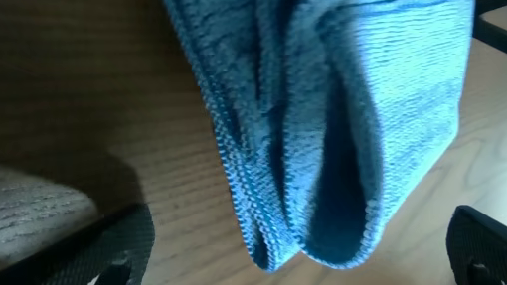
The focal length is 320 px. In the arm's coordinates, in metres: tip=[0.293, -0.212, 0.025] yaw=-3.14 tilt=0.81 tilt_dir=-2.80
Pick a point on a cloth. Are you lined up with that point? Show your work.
Cloth: at (320, 12)
Where the gripper would land if lowered vertically: (263, 203)
Offset right in the image ≈ 0.015 m
Offset up in the image ≈ 0.061 m
Image right, in the arm's axes = (cos(yaw), sin(yaw)) = (cos(-3.14), sin(-3.14)) = (-1.000, -0.002)
Image up, in the arm's axes = (-sin(yaw), cos(yaw)) = (0.002, -1.000)
Move = offset right × image right + offset up × image up = 0.015 × (-1.000, -0.002) + 0.061 × (0.002, -1.000) = (-0.015, -0.061) m
New position = tip + move = (0.293, -0.212) + (-0.015, -0.061) = (0.278, -0.273) m
Length of the move = √((-0.015)² + (-0.061)²) = 0.063 m
Lined up (within 0.02 m)? 0.063 ≥ 0.02, so no
